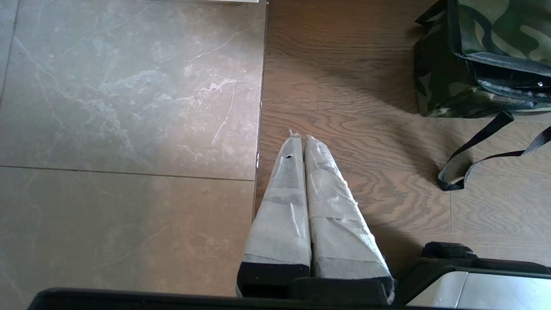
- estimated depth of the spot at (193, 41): 0.652 m.
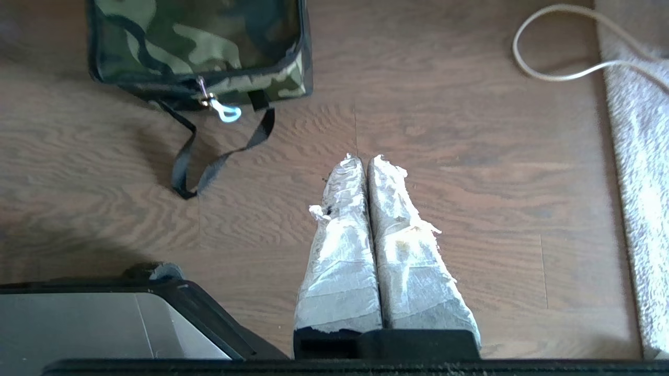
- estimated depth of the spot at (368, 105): 0.630 m.
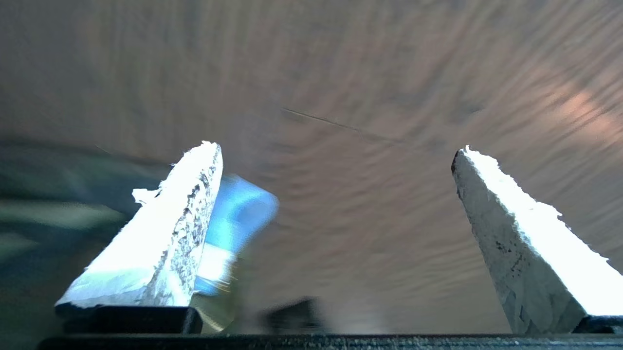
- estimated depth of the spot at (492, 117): 0.227 m.
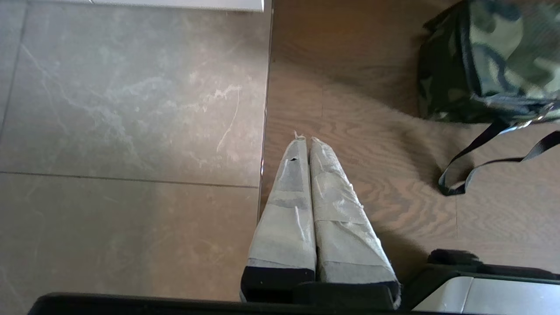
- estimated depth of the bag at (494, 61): 0.493 m.
